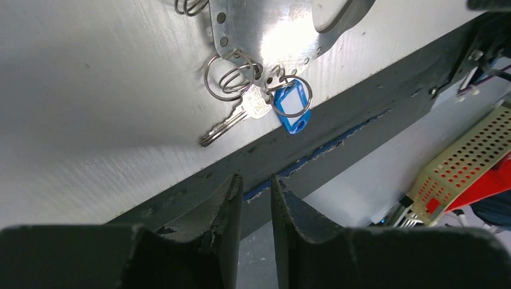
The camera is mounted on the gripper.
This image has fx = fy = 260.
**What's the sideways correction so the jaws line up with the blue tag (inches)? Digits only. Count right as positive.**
0.8

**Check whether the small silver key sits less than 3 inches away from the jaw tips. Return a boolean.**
true

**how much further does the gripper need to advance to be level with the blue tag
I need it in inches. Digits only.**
1.7

